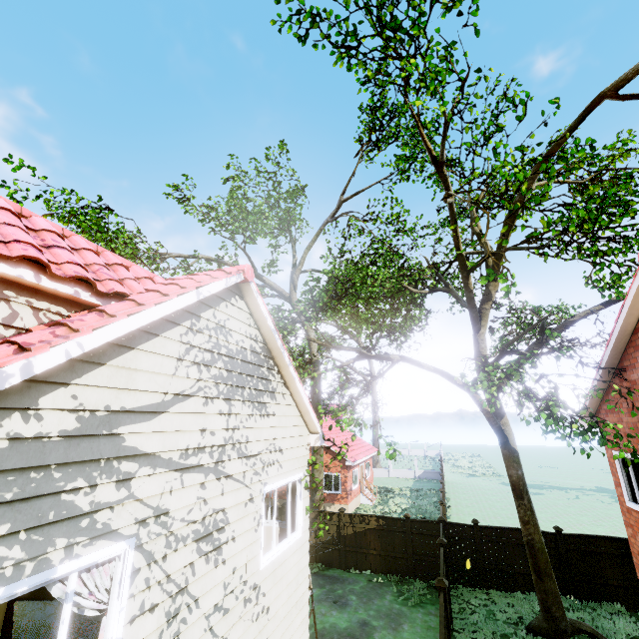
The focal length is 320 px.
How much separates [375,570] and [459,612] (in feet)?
13.3

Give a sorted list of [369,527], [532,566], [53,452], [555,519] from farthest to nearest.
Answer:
[555,519], [369,527], [532,566], [53,452]

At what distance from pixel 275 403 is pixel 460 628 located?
10949mm

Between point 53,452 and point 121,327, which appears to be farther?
point 121,327

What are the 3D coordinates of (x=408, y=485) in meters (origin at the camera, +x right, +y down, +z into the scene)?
(9.62, 17.90, 34.41)

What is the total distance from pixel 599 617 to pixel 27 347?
59.0 feet

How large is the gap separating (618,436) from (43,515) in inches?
397

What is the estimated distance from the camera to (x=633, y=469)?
9.20m

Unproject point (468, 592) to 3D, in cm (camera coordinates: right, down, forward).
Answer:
(611, 1118, 1308)

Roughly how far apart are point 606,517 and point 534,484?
12705 mm

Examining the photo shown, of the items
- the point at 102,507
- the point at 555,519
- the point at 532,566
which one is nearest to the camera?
the point at 102,507

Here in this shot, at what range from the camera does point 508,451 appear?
36.9 ft

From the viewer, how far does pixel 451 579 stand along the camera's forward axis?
13719 millimetres

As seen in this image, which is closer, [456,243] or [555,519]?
[456,243]

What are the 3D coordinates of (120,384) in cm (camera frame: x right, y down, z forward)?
(-233, 77, 374)

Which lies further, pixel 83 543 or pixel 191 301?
pixel 191 301

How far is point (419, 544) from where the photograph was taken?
1445cm

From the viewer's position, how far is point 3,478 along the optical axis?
2.68m

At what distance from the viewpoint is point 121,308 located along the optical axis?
3689 mm

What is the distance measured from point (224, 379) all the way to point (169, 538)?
7.58ft

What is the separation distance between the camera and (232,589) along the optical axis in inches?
205

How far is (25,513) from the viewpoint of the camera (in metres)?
2.79

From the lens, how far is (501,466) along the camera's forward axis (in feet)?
162
